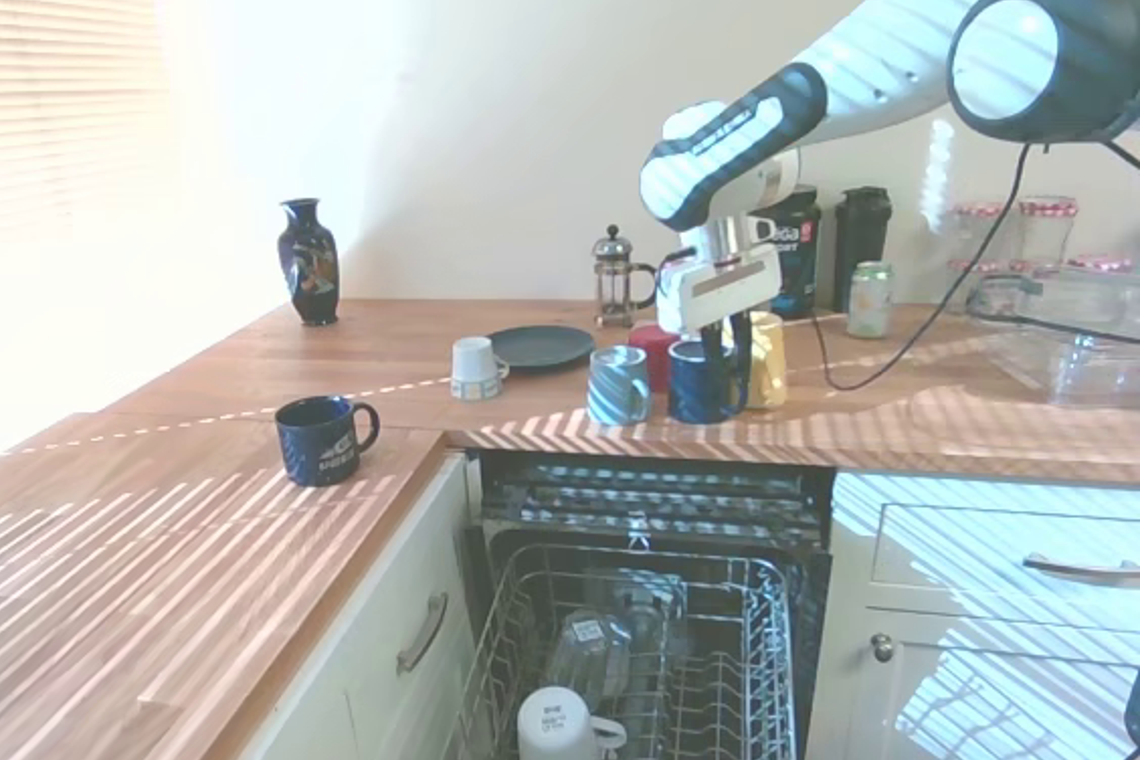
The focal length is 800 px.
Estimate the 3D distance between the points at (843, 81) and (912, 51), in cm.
5.8
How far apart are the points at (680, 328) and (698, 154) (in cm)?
23.0
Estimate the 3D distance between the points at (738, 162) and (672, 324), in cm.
24.7
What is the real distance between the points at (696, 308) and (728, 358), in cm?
9.4
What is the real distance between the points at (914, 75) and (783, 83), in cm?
10.2
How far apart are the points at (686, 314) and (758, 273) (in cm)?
13.6
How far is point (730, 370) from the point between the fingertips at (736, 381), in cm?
3.1
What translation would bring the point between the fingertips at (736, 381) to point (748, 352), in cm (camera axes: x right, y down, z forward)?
1.3, -3.6, -1.0
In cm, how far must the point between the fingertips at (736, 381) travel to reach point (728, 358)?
4.4
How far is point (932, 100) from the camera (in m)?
0.64
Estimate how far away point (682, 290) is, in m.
0.94
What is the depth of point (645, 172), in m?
0.85
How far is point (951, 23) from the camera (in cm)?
57.5
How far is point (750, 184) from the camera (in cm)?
83.9
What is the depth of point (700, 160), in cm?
78.4
